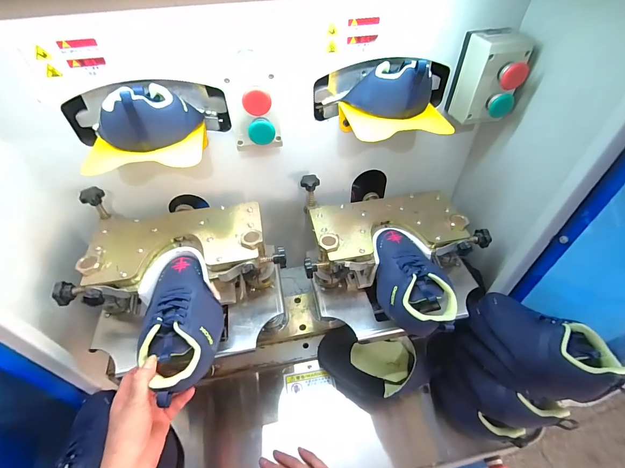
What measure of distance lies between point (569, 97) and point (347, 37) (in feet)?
1.058

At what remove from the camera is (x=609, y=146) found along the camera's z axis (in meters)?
0.379

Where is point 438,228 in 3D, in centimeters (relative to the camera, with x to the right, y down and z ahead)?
(23.4, -1.0, 57.7)

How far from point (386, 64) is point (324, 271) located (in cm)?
36.3

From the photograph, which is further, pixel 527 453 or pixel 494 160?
pixel 527 453

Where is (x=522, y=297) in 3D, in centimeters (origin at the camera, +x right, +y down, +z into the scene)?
(39.4, 11.9, 58.3)

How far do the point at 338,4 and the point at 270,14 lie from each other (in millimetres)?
97

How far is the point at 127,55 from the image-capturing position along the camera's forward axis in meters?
0.426

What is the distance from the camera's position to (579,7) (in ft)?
1.355

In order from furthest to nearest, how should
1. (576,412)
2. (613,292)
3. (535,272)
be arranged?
(576,412) > (535,272) > (613,292)

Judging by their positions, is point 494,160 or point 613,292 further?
point 494,160

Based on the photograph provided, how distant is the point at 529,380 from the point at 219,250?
501mm

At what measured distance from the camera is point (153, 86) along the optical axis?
43.3 cm

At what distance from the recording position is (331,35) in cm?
45.6

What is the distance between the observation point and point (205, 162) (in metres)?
0.560

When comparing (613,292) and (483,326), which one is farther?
(483,326)

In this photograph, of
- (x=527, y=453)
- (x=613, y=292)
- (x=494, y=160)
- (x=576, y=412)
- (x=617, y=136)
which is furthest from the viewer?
(x=576, y=412)

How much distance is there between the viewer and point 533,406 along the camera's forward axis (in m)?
0.457

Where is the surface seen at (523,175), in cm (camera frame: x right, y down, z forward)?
(36.5, -10.1, 53.7)

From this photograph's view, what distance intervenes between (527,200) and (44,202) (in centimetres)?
83.4

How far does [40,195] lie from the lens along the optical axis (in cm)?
53.4

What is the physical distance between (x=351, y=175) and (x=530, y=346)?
420 mm

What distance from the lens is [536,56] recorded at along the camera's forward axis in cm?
48.7
